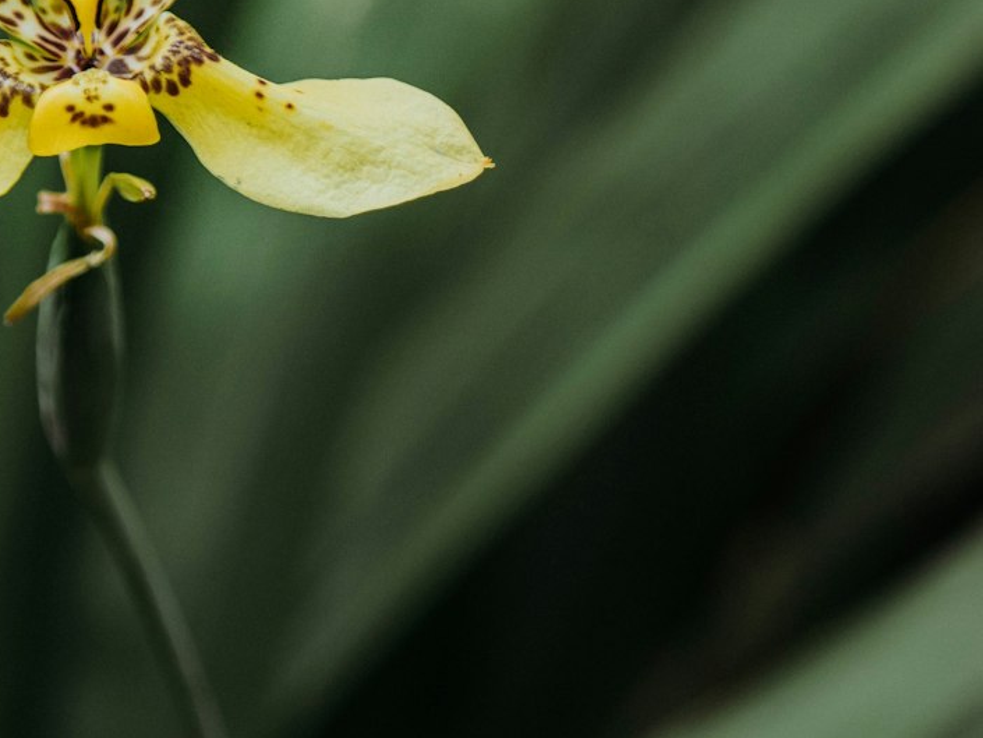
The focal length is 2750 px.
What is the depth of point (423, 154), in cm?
25.7
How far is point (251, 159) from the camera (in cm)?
26.8
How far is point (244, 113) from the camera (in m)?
0.270
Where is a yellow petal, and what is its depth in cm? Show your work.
Location: (310, 133)
Edges: (152, 95), (477, 170)
Size in the image = √((477 - 152)² + (170 - 95)²) = 334 px
Real size ≈ 3.2 cm
Distance = focal length · real size / size in the image = 2750 · 3.2 / 334 = 26.3 cm
